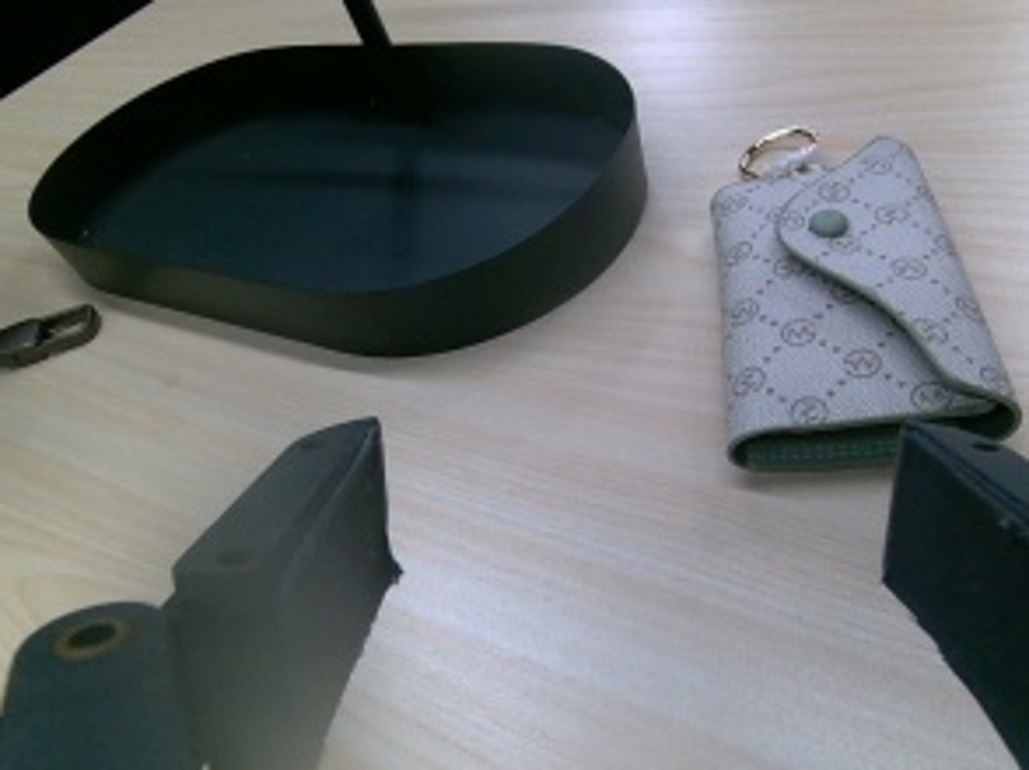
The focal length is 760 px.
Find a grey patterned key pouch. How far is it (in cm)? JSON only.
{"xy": [862, 355], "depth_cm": 18.3}
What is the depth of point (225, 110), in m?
0.406
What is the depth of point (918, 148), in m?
0.263
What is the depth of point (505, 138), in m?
0.325
